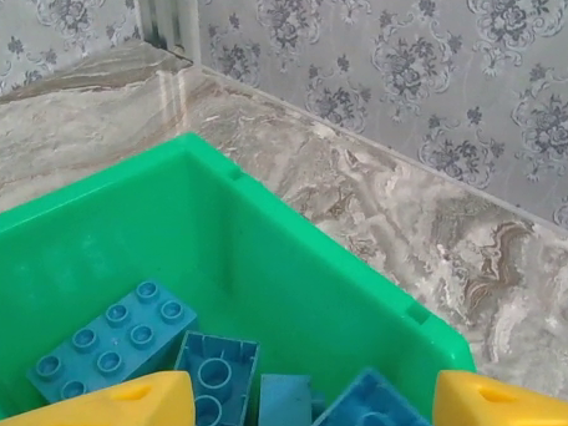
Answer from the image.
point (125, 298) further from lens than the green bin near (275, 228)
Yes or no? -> Yes
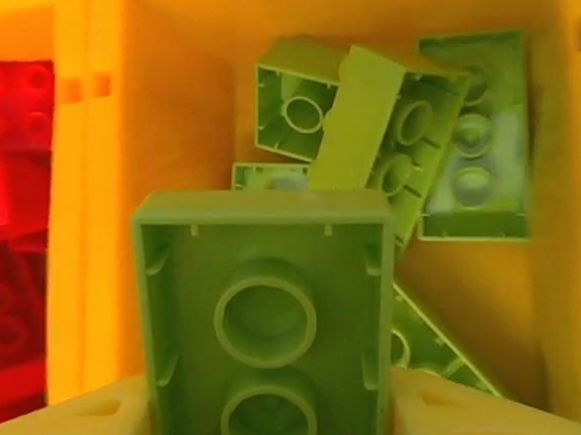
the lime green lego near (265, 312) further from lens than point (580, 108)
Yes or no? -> No
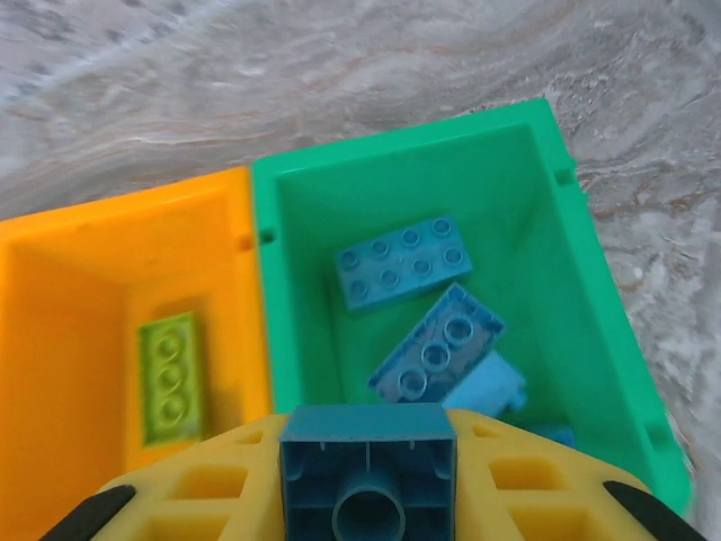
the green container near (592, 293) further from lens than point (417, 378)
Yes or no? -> No
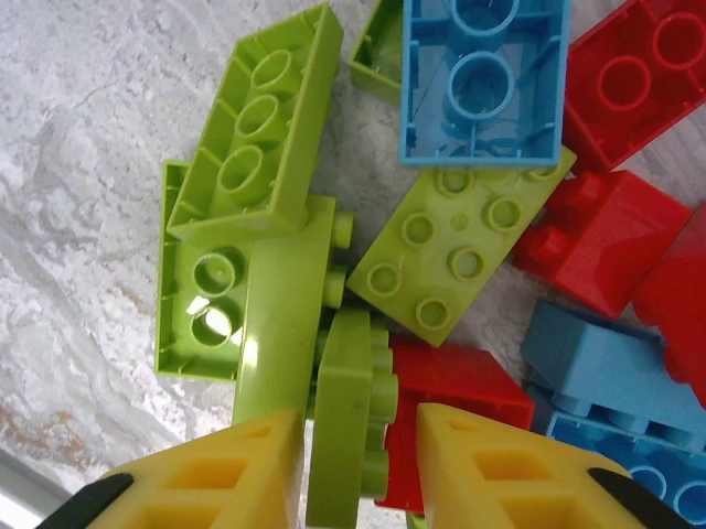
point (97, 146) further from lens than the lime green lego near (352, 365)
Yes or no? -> Yes
